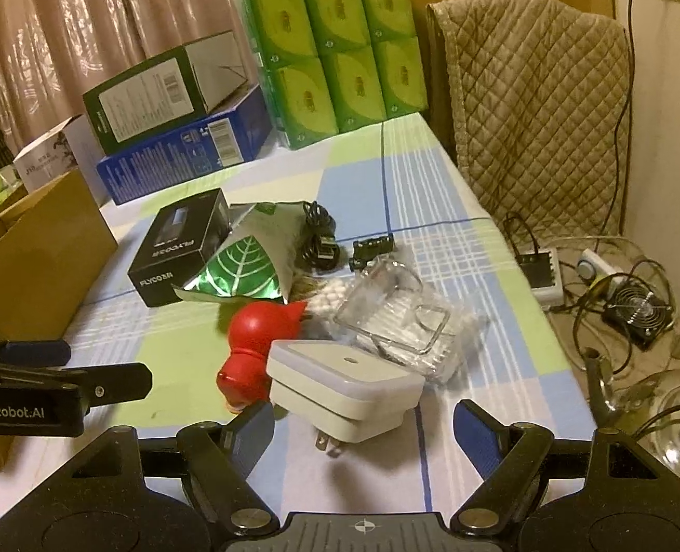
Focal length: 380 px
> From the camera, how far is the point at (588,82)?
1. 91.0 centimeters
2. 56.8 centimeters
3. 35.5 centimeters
2
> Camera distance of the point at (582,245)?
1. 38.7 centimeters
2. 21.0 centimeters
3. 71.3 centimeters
3
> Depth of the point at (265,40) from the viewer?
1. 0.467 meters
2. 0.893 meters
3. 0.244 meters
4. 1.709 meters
1
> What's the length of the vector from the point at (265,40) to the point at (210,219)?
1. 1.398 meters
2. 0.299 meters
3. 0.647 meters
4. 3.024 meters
2
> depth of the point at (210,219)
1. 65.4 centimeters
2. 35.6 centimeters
2
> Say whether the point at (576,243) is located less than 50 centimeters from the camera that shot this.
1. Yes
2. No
2
